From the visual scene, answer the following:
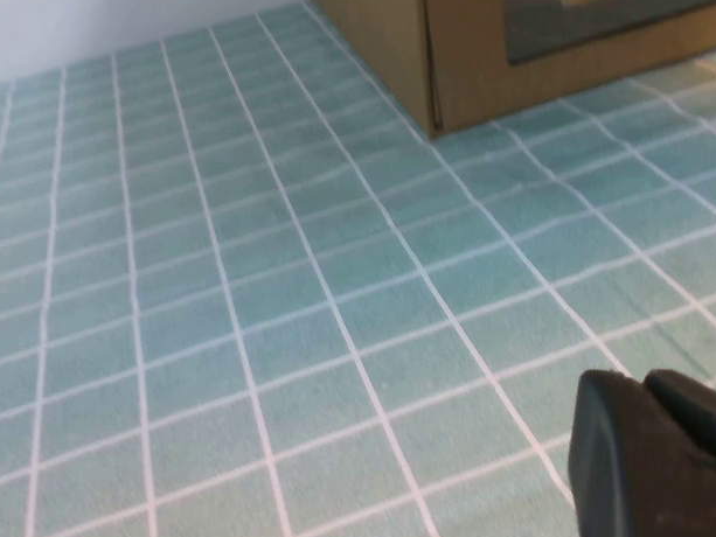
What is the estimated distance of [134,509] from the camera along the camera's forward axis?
27.8 cm

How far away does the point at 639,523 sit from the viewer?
0.233ft

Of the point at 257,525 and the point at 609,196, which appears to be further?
the point at 609,196

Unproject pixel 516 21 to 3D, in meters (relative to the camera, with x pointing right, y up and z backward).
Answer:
(0.095, 0.148, -0.426)

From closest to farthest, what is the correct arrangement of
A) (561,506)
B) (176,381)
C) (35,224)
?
(561,506), (176,381), (35,224)

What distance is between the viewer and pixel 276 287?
14.45 inches

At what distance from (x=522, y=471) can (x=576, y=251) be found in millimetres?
127

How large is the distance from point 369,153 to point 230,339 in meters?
0.170

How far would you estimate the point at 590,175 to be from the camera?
387 mm

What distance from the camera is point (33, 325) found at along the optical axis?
0.386 metres

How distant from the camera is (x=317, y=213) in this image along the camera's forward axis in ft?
1.359

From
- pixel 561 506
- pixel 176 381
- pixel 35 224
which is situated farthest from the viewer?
pixel 35 224

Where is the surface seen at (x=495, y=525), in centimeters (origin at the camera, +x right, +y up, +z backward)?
(4.7, -8.7, -24.1)

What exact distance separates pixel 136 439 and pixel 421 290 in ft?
0.475

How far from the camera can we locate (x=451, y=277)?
34.5cm

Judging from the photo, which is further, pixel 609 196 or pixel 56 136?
pixel 56 136

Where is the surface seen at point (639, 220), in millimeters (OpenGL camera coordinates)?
(138, 24, -349)

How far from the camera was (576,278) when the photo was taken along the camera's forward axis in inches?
12.85

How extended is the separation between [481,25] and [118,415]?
0.941ft

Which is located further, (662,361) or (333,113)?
(333,113)

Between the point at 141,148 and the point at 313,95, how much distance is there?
0.438 ft

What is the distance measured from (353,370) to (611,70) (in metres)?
0.278

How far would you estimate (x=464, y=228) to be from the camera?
0.373 metres
